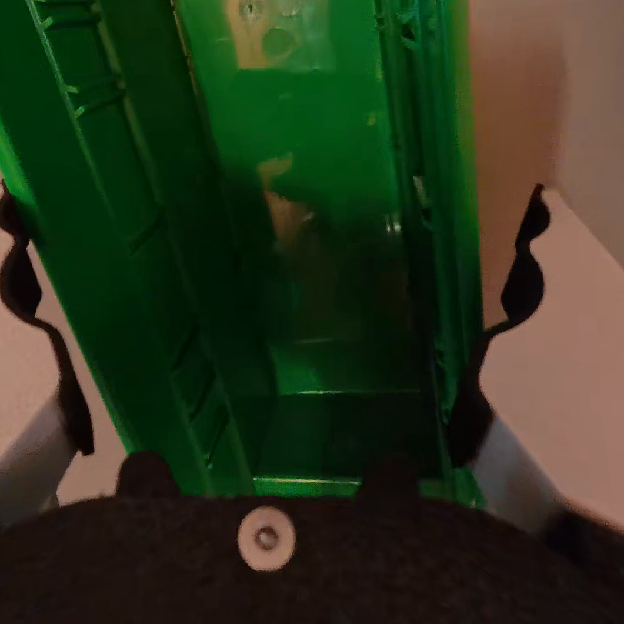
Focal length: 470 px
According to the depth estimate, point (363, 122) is 17.3cm from the camera.
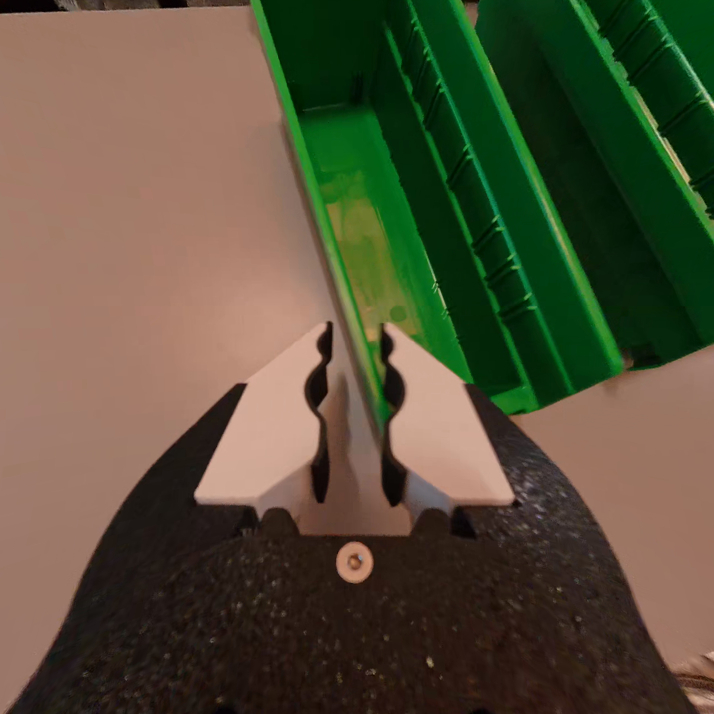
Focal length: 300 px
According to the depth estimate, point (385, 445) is 7.5cm from the camera.
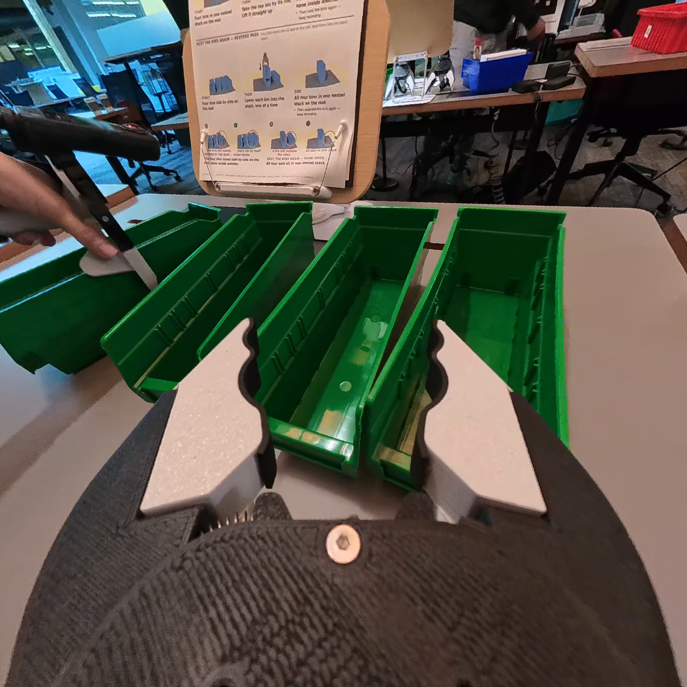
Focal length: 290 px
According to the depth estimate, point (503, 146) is 267.4cm from the camera.
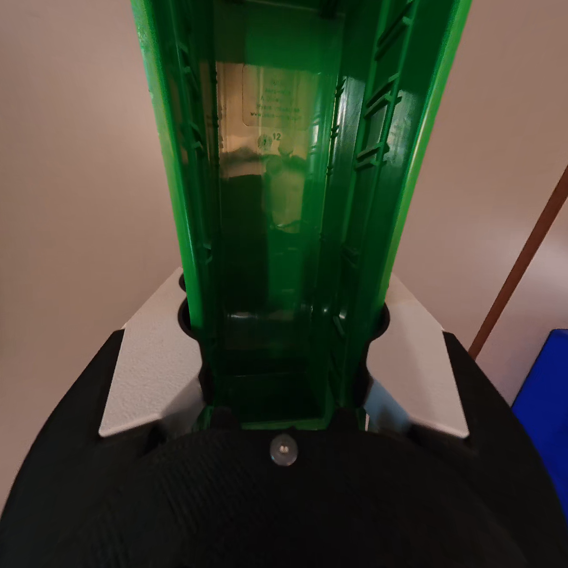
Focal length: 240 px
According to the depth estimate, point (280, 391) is 18.6cm from the camera.
